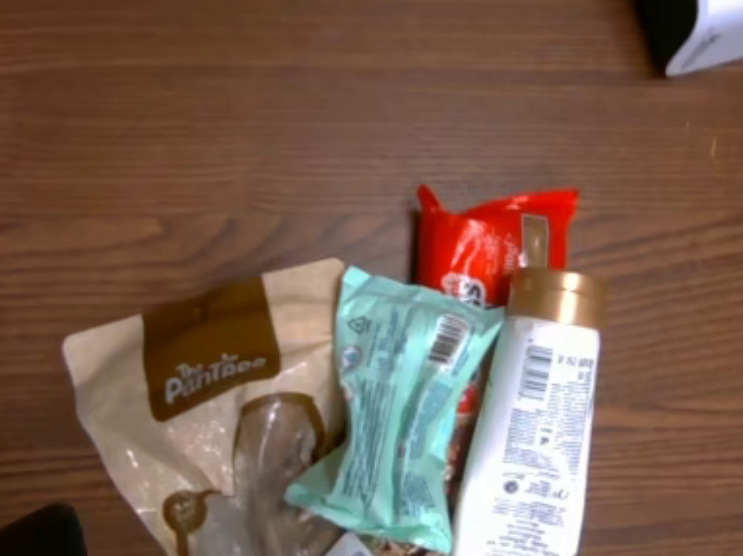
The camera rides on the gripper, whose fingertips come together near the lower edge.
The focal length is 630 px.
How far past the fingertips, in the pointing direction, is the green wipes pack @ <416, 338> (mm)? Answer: 205 mm
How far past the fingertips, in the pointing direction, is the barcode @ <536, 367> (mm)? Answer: 191 mm
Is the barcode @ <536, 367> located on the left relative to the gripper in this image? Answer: no
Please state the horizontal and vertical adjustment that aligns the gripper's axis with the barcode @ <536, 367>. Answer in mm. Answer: right: 61 mm, down: 82 mm
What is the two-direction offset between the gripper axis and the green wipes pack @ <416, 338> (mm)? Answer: right: 4 mm, down: 74 mm
